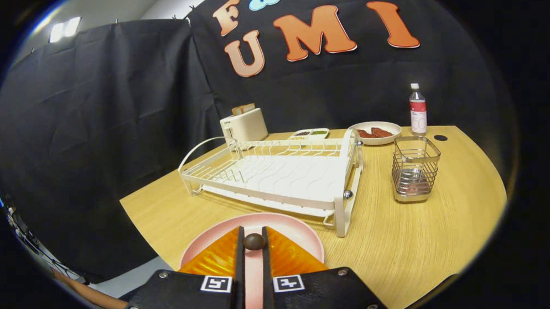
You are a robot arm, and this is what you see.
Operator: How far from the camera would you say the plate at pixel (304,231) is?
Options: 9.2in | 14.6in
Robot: 9.2in
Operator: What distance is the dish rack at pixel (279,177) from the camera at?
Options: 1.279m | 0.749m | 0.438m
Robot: 0.438m
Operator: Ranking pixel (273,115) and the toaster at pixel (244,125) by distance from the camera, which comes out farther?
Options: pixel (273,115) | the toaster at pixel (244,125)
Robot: pixel (273,115)
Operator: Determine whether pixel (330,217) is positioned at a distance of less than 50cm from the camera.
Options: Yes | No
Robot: Yes
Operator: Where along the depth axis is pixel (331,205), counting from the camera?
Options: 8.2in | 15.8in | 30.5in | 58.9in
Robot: 8.2in
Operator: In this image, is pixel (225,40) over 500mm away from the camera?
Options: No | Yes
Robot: Yes
